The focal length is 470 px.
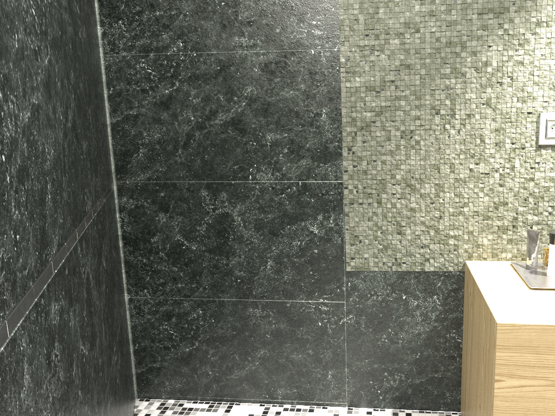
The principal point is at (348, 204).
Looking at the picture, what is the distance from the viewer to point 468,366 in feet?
6.46

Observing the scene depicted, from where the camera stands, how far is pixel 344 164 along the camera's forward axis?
203 cm

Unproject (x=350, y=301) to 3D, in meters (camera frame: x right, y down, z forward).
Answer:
(0.01, 0.44, 2.14)

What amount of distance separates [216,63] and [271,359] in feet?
4.46

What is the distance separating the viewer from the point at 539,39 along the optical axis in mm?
1870

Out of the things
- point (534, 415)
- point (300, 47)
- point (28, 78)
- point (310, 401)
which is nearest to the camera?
point (28, 78)

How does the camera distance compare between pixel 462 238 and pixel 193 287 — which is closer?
pixel 462 238

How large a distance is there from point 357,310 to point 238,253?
597mm

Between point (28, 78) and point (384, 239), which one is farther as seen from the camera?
point (384, 239)

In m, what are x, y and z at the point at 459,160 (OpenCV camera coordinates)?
(0.46, -0.18, 1.98)

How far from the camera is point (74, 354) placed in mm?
1046

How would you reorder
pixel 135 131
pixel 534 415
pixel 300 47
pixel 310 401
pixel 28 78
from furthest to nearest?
pixel 310 401 > pixel 135 131 > pixel 300 47 > pixel 534 415 > pixel 28 78

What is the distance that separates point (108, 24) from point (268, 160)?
89cm

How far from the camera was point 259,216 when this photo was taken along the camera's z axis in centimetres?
211

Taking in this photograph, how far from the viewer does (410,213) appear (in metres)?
2.04

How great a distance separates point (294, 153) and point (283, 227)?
1.11 feet

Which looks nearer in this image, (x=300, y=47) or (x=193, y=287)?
(x=300, y=47)

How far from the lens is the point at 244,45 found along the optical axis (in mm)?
1982

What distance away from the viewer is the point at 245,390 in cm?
227

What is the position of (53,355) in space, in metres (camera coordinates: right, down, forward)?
(-0.54, 0.28, 0.87)

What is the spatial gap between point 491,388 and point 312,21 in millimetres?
1526

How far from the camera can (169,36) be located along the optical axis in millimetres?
2002

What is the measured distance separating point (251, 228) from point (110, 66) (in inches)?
36.3
